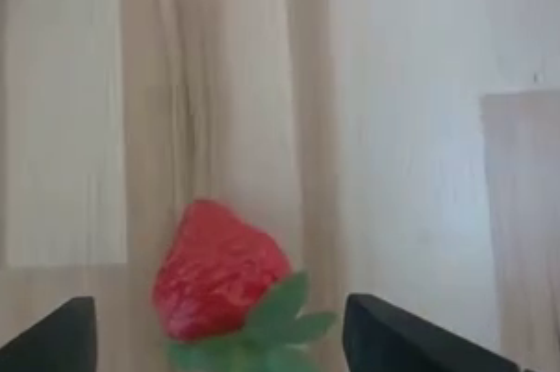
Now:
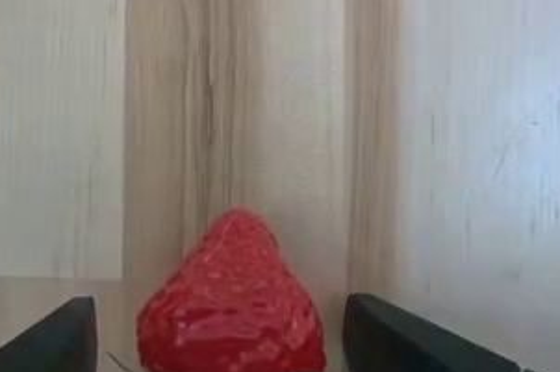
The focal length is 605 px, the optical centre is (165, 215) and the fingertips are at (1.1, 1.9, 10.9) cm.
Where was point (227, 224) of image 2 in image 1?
[208, 215]
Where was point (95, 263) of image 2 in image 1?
[105, 251]
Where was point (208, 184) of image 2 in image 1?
[193, 184]
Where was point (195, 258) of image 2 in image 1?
[186, 242]
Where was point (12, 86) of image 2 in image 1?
[31, 116]
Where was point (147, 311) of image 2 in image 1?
[151, 285]
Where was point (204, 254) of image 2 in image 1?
[193, 239]
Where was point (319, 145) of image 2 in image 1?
[277, 153]
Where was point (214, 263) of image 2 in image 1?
[201, 246]
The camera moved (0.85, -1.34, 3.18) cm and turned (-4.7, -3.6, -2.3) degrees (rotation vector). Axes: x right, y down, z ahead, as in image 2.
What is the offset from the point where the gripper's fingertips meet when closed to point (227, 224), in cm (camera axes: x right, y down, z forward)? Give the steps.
In image 1: (208, 215)
Lens distortion: small
Without the rotation = (208, 215) rotated by (4.7, 3.6, 2.3) degrees = (248, 168)
Parallax in y = 168 - 224 = -56 px
Pixels from centre = 168 - 215 = -47 px
Depth = (focal length * move down - pixels from centre * move ahead) / parallax = (605 * (-1.34) - (-47) * 3.18) / (-56) = (-810.7 - (-149.46)) / (-56) = -661.24 / (-56) = 11.8 cm
Right of the camera = (x - centre x) * depth / focal length = (227 - 165) * 11.8 / 605 = 1.2 cm
Down from the camera = (y - centre y) * depth / focal length = (224 - 215) * 11.8 / 605 = 0.2 cm
Offset = (right, down, depth) - fingertips = (1.2, 0.2, 11.8) - (1.1, 1.9, 10.9) = (0.1, -1.7, 0.9) cm
Between the fingers? maybe
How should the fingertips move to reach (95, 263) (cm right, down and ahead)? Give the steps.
In image 1: (105, 251)
Lens distortion: small
Without the rotation = (105, 251) rotated by (4.7, 3.6, 2.3) degrees = (143, 200)
Parallax in y = 200 - 263 = -63 px
Pixels from centre = 200 - 215 = -15 px
Depth = (focal length * move down - pixels from centre * move ahead) / parallax = (605 * (-1.34) - (-15) * 3.18) / (-63) = (-810.7 - (-47.7)) / (-63) = -763 / (-63) = 12.1 cm
Right of the camera = (x - centre x) * depth / focal length = (95 - 165) * 12.1 / 605 = -1.4 cm
Down from the camera = (y - centre y) * depth / focal length = (263 - 215) * 12.1 / 605 = 1.0 cm
Offset = (right, down, depth) - fingertips = (-1.4, 1.0, 12.1) - (1.1, 1.9, 10.9) = (-2.5, -0.9, 1.2) cm
Between the fingers? maybe
